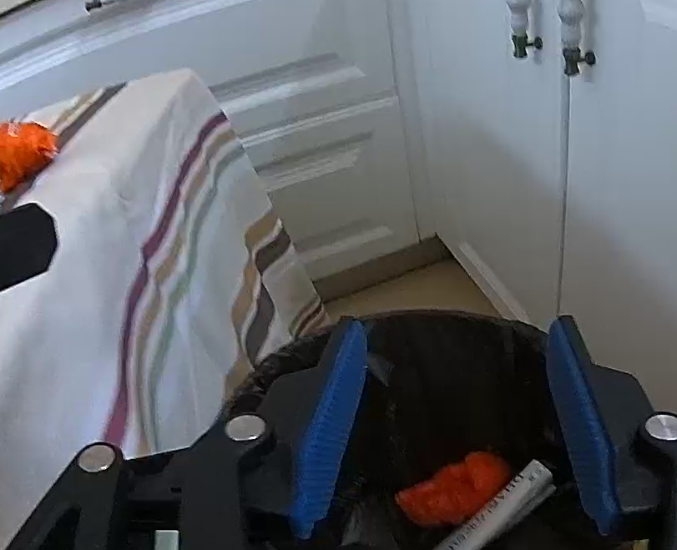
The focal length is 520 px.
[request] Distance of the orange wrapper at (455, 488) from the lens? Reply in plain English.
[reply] Roughly 35.1 cm.
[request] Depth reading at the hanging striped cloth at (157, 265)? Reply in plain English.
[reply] I'd estimate 31.9 cm.
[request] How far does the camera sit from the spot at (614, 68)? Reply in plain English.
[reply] It's roughly 35.3 cm from the lens.
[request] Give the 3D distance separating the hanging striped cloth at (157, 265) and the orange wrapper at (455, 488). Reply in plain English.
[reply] Estimated: 25.6 cm.
